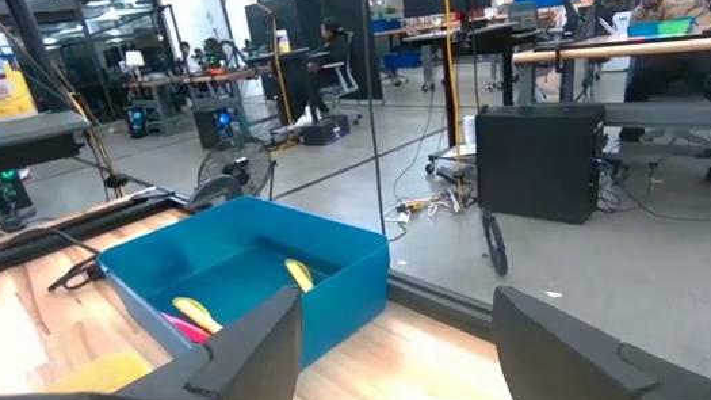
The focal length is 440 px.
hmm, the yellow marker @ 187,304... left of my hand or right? left
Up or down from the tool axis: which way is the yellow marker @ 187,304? down
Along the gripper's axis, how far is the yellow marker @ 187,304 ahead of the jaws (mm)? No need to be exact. ~281 millimeters
